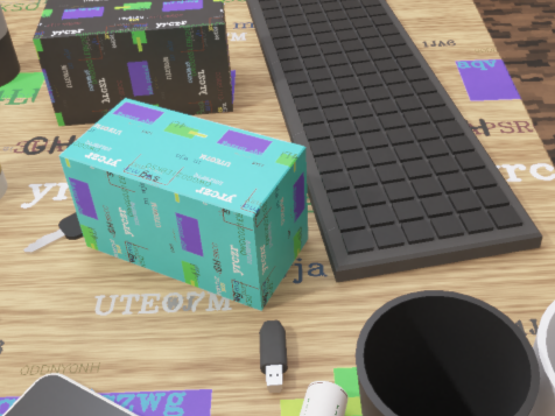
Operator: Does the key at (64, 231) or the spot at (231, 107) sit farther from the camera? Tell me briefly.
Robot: The spot at (231, 107) sits farther back.
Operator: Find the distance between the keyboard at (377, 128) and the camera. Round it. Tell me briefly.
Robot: Looks like 51cm.
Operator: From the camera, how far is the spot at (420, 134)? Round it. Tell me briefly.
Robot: It's 51cm away.
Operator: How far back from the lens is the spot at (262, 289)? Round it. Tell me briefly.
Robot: Roughly 41cm.
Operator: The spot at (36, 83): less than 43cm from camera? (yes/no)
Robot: no
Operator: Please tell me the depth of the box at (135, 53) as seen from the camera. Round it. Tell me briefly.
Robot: Somewhere near 52cm.
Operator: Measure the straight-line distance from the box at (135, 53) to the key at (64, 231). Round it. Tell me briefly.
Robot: It comes to 14cm.
